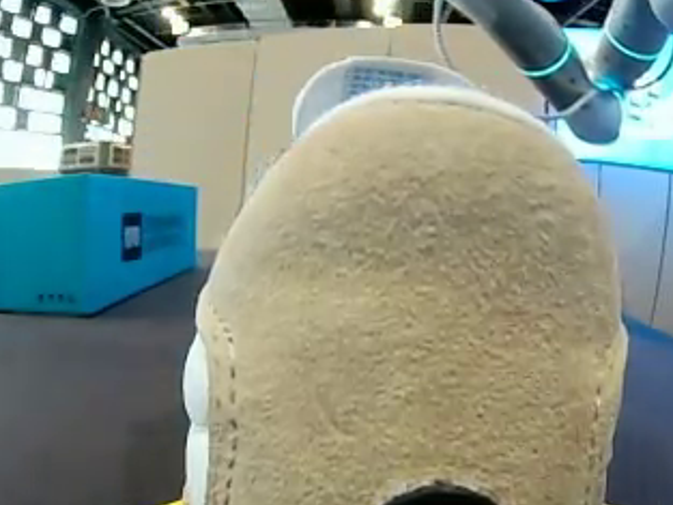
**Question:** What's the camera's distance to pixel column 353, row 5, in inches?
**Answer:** 228.4 inches

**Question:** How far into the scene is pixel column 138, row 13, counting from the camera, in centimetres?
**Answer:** 536.9 centimetres

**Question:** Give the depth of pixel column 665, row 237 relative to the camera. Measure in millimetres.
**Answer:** 2049 millimetres

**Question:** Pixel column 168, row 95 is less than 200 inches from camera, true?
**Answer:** yes

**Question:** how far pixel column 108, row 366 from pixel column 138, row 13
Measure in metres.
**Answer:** 6.736 metres

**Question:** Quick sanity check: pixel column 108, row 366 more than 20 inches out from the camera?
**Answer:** no

